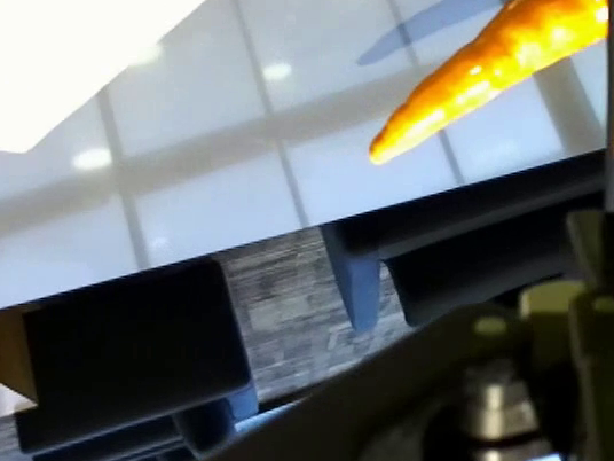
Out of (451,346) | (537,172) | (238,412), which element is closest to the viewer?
(451,346)

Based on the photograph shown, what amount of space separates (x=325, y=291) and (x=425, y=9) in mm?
4155

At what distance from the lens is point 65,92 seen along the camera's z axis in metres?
0.35

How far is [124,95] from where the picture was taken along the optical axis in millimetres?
375

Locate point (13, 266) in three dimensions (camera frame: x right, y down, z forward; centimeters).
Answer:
(-16.2, 1.9, 51.8)

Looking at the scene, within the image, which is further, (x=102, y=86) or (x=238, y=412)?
(x=238, y=412)

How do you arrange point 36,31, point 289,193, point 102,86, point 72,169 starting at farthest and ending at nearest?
point 289,193, point 72,169, point 102,86, point 36,31

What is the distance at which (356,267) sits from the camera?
200.6 centimetres

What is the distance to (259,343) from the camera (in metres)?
5.07

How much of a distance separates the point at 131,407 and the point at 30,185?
2509 mm

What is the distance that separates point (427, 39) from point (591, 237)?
0.855 feet

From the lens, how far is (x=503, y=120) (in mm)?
514

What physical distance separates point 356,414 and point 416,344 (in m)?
0.02

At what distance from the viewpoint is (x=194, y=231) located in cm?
54.0

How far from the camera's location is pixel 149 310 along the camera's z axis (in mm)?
3025

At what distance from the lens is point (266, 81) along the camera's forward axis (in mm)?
392

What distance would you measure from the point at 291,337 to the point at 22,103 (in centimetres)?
487.8

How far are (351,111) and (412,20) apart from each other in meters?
0.08

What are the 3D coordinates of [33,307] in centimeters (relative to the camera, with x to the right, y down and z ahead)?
(-87.9, 25.0, 302.6)

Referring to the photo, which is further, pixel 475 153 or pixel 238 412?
pixel 238 412

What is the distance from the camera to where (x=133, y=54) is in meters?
0.34

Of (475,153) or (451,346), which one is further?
(475,153)

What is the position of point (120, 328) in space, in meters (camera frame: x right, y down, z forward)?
(-0.597, 0.320, 2.980)
